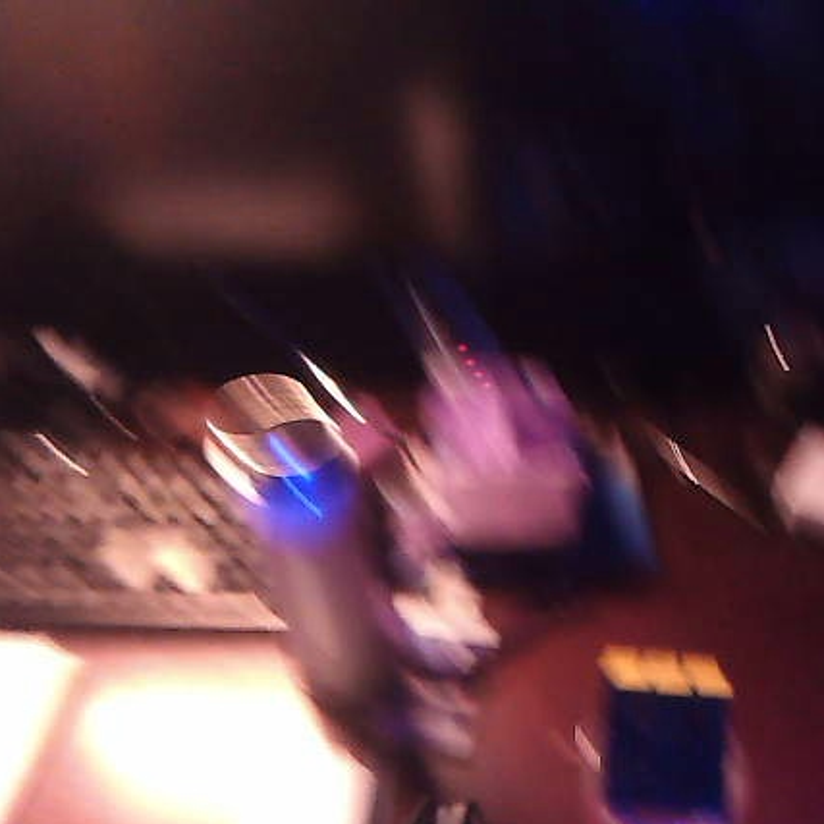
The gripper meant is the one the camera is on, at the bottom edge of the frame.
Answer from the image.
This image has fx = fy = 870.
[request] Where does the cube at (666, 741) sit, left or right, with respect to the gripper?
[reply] Right
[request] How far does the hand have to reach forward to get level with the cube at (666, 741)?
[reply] 22.5cm
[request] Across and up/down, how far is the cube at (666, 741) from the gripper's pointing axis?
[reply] 6.8cm right, then 22.5cm down
